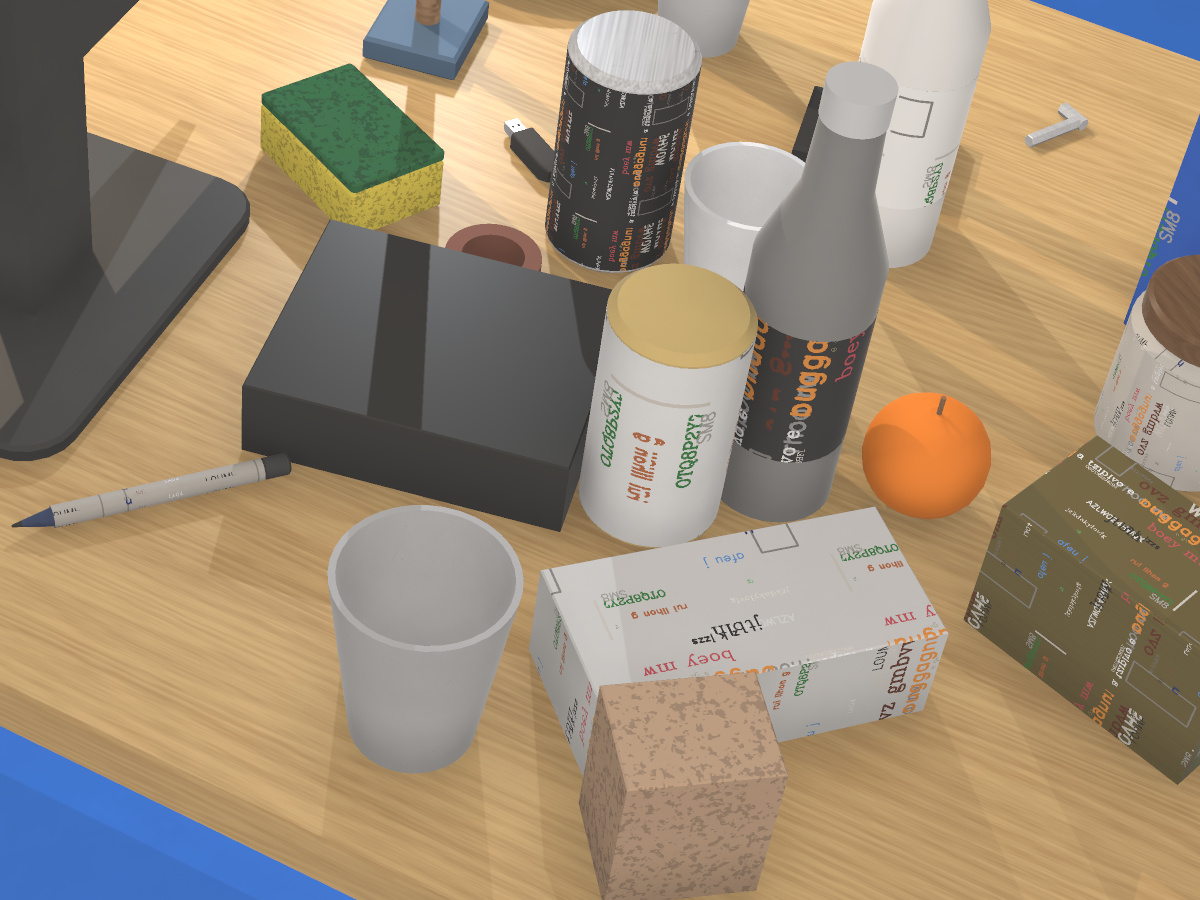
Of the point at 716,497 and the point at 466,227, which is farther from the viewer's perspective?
the point at 466,227

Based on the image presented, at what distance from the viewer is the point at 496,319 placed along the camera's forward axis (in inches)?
44.31

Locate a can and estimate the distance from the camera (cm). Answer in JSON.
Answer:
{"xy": [666, 404], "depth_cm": 102.1}

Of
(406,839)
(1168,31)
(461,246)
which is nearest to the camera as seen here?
(406,839)

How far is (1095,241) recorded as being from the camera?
128.9 cm

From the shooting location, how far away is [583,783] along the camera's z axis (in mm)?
972

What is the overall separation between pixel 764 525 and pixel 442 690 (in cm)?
22.9

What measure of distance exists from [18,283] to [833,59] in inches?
19.89

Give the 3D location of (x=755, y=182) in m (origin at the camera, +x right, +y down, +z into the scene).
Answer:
(0.078, -0.135, 1.200)

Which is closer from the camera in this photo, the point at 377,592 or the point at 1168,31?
the point at 377,592

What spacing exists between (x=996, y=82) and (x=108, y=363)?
559 millimetres

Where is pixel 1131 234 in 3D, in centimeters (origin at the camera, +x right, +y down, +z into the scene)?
(29.0, -11.8, 129.7)

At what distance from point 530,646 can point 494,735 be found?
0.049m

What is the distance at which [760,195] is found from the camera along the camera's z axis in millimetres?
1204

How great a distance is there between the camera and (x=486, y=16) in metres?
1.361

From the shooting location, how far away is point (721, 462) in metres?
1.066

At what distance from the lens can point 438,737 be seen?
0.966 m

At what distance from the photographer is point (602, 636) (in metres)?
0.980
